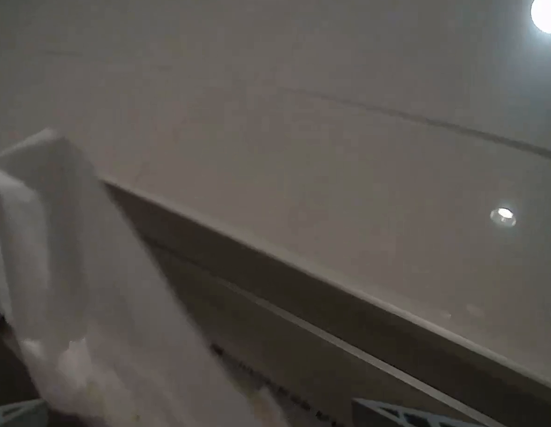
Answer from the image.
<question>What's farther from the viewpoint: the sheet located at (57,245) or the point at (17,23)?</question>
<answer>point at (17,23)</answer>
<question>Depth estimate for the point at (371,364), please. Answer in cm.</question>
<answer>20.5</answer>
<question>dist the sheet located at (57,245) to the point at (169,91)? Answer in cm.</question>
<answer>22.3</answer>
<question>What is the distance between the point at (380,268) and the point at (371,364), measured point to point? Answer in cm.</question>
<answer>5.4</answer>
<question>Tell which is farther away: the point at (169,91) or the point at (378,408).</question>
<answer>point at (169,91)</answer>
